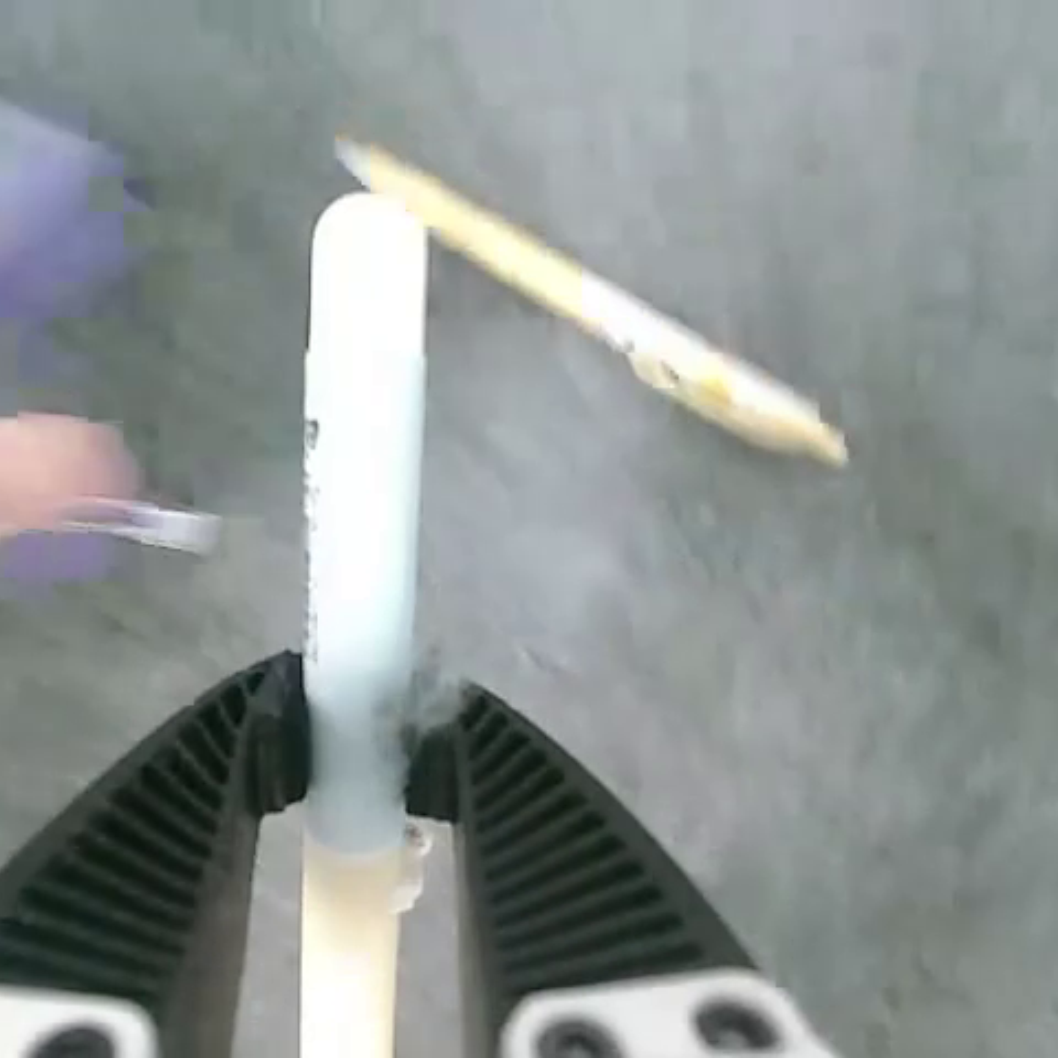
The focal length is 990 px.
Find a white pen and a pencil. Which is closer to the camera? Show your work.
White pen: pixel (364, 441), depth ≈ 12.0 cm
Pencil: pixel (605, 311), depth ≈ 25.7 cm
Depths: 12.0 < 25.7
Closer to the camera: white pen
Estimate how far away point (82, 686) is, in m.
0.266
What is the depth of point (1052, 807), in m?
0.269
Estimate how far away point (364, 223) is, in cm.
11.5
